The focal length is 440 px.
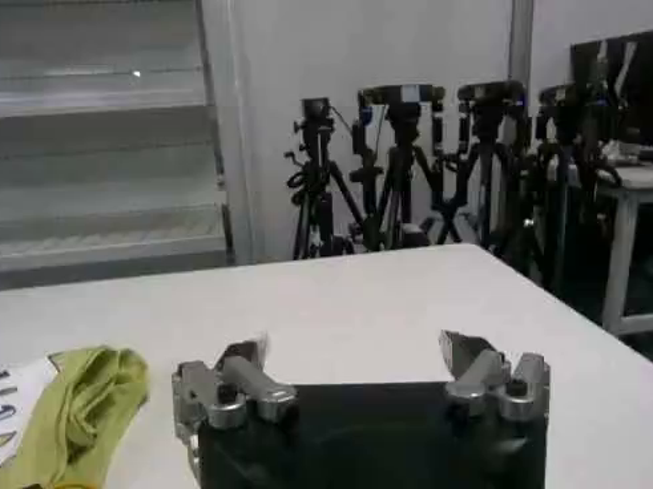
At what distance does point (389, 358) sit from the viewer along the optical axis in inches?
19.76

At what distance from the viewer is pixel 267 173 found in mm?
1680

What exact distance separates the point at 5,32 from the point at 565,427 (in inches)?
66.24

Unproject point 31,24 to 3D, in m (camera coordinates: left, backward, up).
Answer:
(0.872, -1.345, 0.649)

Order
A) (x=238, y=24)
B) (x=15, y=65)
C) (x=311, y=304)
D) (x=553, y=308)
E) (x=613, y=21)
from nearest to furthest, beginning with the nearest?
(x=553, y=308) → (x=311, y=304) → (x=15, y=65) → (x=238, y=24) → (x=613, y=21)

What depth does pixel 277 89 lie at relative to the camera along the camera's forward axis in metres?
1.652

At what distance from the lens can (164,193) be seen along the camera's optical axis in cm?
146.5

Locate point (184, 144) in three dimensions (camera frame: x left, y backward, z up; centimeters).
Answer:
(45.6, -144.2, 32.2)

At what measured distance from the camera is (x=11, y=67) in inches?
53.85

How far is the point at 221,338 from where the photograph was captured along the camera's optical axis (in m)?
0.616

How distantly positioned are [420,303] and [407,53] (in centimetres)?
137.5

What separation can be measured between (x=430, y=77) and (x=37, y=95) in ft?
4.479

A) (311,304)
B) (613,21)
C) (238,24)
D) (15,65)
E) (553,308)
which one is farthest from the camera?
(613,21)

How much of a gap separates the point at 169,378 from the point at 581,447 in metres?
0.432

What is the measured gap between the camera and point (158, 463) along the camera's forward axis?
38.4 centimetres

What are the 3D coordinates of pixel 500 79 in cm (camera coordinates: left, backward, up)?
(-72.0, -179.0, 68.2)

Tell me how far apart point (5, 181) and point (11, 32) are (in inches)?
17.10

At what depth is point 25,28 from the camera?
134.7 centimetres

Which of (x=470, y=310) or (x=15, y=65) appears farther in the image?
(x=15, y=65)

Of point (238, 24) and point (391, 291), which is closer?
point (391, 291)

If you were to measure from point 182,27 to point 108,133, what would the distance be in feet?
1.346

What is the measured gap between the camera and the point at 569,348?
0.465 meters

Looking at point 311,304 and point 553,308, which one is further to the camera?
point 311,304
